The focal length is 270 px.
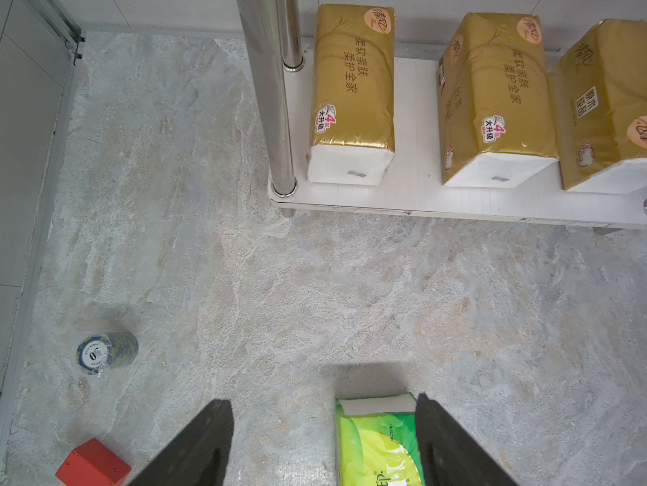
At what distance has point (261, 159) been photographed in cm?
39.1

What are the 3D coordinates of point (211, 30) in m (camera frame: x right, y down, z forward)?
(-0.173, -0.308, 0.438)

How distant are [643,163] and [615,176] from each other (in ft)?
0.08

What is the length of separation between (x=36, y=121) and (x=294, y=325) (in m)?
0.45

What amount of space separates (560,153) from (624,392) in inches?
11.85

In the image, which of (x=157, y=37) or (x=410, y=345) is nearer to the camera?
(x=410, y=345)

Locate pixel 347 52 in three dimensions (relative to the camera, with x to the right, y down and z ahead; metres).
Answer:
(0.023, -0.168, 0.265)

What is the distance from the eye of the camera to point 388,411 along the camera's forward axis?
27.5 cm

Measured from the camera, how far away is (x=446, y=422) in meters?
0.07

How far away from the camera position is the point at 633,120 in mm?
264

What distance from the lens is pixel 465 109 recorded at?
0.934 ft

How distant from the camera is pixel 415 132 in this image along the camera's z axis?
0.34 meters

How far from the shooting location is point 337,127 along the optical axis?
0.25 m

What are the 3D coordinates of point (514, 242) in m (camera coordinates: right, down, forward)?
(0.268, 0.000, 0.379)

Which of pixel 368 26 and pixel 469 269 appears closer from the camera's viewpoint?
pixel 368 26

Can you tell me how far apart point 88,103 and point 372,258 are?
1.483 ft

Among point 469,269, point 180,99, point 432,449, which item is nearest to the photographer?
point 432,449

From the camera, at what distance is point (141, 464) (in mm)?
301

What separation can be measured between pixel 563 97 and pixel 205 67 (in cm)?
47.7

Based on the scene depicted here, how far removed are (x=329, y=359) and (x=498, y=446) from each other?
0.23 m

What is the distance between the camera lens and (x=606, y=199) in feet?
1.07

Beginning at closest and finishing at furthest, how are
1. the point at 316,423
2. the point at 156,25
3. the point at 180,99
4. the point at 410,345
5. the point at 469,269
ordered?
the point at 316,423, the point at 410,345, the point at 469,269, the point at 180,99, the point at 156,25

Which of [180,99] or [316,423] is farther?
[180,99]
